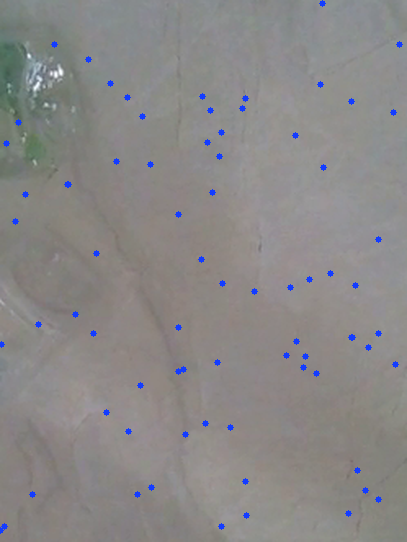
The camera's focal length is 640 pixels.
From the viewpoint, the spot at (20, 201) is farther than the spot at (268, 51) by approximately 7.8 cm.
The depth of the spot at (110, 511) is 45.9 cm.
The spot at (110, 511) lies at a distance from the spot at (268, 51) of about 33.5 cm.
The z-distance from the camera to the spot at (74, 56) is 31.9 cm.
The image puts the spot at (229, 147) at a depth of 31.0 cm.
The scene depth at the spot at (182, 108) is 31.1 cm.
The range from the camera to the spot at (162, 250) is 34.7 cm.
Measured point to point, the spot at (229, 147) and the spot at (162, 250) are 6.8 cm apart.
